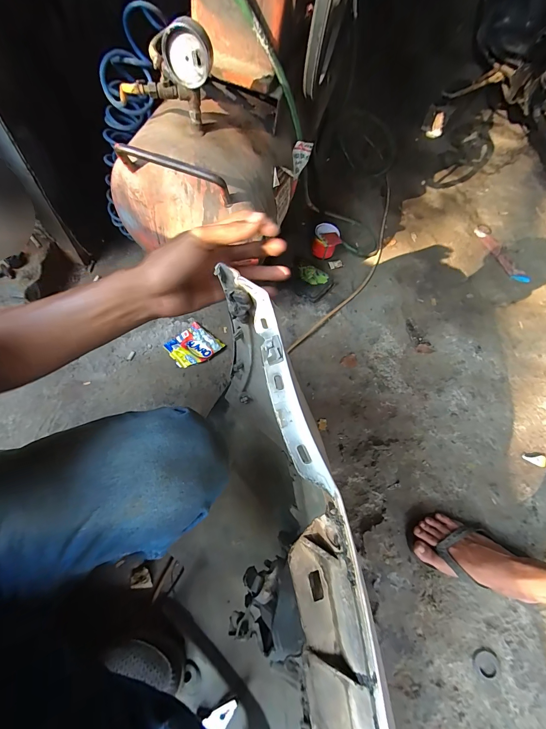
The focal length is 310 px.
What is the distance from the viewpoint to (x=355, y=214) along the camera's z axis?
1017 millimetres

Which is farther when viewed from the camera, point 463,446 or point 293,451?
point 463,446

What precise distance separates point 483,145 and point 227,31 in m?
1.353

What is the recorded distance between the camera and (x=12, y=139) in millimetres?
539

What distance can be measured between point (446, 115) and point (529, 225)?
578 millimetres

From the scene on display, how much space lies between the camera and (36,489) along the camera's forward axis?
27.1cm

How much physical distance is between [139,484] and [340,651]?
0.169 metres

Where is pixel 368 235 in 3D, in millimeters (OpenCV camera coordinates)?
(312, -419, 999)

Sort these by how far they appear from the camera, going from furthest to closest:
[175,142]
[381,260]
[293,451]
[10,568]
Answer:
[381,260], [175,142], [10,568], [293,451]

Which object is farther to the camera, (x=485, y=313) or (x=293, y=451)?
(x=485, y=313)

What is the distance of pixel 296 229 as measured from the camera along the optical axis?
102.5 centimetres

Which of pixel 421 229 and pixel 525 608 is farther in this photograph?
pixel 421 229

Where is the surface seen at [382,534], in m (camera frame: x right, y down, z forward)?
(0.217, 0.334, 0.605)

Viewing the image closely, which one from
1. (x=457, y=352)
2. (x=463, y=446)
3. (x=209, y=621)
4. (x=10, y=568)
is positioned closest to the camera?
(x=10, y=568)

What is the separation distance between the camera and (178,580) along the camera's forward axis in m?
0.564

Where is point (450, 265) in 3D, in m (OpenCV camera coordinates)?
(0.569, -0.317, 0.984)

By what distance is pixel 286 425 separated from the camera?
0.204 metres

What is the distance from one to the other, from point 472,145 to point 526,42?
1.060 ft

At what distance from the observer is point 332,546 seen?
0.596 ft

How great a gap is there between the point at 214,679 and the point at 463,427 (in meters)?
0.698

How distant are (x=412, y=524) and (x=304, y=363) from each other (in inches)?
16.69

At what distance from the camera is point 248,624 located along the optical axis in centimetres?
40.6

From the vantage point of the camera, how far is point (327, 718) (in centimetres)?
16.9
